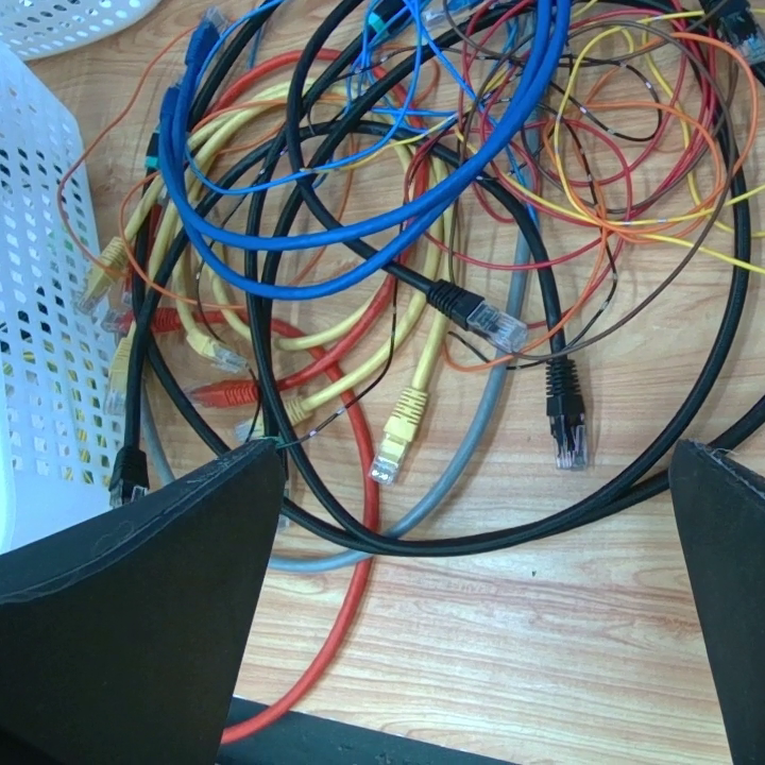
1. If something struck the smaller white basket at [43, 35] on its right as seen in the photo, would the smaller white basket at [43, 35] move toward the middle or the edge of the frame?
the edge
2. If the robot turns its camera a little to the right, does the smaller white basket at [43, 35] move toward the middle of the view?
no
